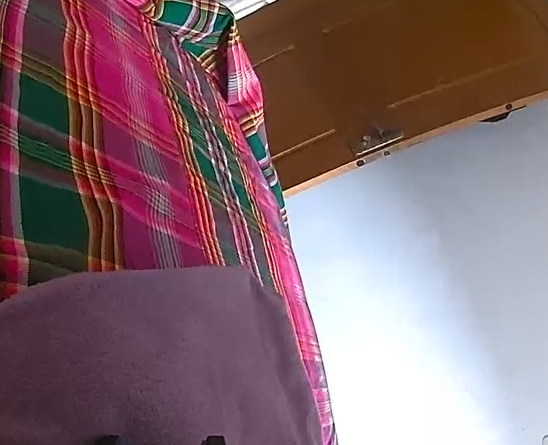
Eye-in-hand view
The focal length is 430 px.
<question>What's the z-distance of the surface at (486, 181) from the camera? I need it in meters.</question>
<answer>Close to 1.426m.</answer>
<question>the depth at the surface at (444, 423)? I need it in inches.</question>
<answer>Somewhere near 49.7in.</answer>
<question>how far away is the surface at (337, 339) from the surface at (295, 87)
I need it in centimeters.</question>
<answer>I'd say 93.9cm.</answer>
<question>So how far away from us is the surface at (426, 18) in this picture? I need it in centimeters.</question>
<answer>The depth is 146.4cm.</answer>
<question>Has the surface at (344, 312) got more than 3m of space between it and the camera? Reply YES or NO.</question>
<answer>NO</answer>
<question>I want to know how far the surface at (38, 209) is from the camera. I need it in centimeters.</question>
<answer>About 17.4cm.</answer>
